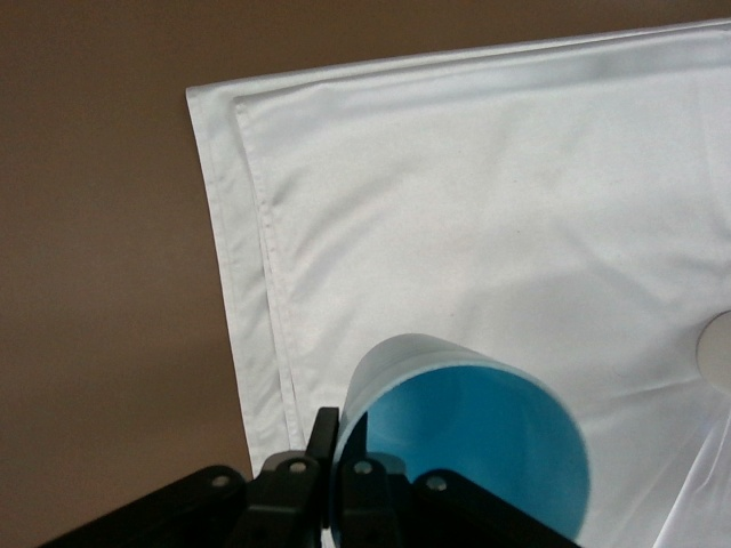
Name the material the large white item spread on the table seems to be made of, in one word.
Fabric
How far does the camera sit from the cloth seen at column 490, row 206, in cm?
42.3
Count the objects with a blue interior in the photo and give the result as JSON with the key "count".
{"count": 1}
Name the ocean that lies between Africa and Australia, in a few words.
The Indian Ocean
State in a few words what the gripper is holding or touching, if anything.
The rim of a cup
